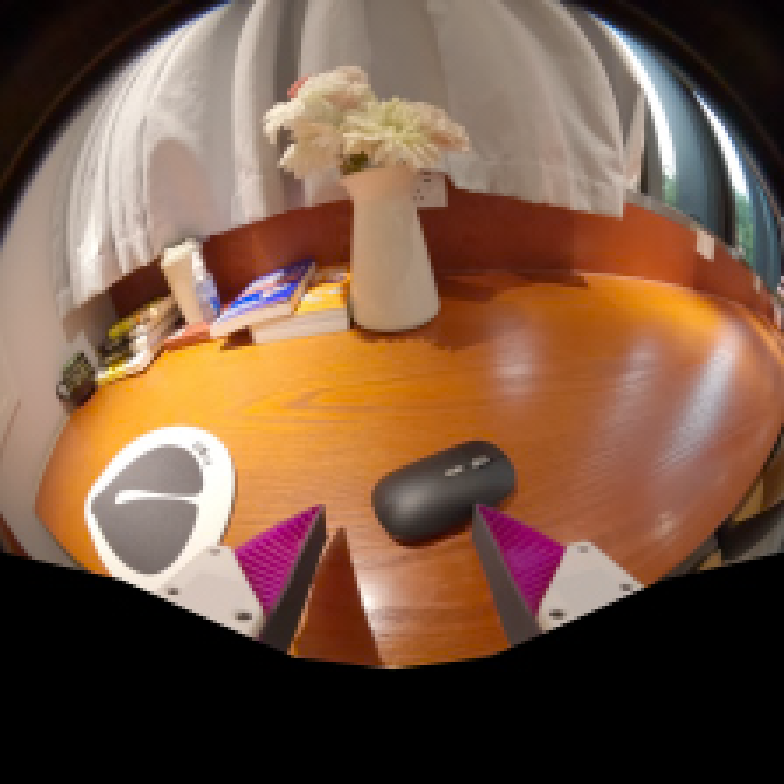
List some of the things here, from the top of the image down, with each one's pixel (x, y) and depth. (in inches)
white wall socket: [428, 190]; 17.2 in
white vase: [393, 288]; 14.8 in
blue book: [278, 292]; 17.1 in
small clear bottle: [208, 299]; 17.6 in
yellow book: [323, 306]; 16.4 in
black computer mouse: [435, 495]; 7.4 in

